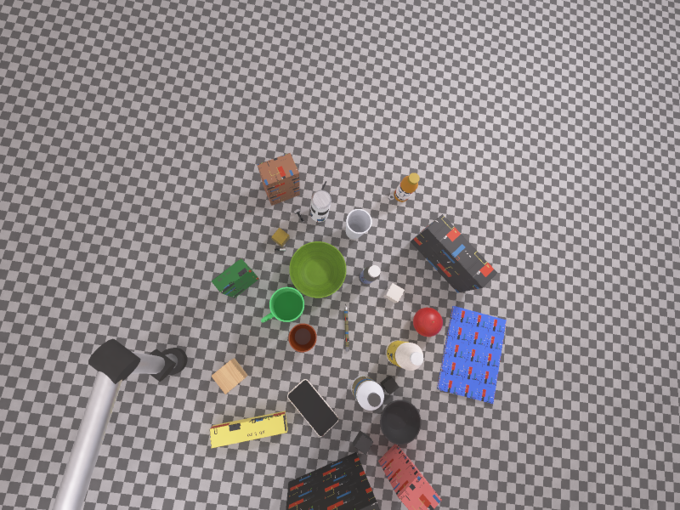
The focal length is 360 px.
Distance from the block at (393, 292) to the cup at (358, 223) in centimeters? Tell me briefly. Straight line: 22.8 centimetres.
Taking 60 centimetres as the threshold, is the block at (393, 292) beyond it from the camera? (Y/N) Y
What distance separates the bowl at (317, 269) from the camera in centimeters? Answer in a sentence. The bowl at (317, 269) sits about 104.5 centimetres away.
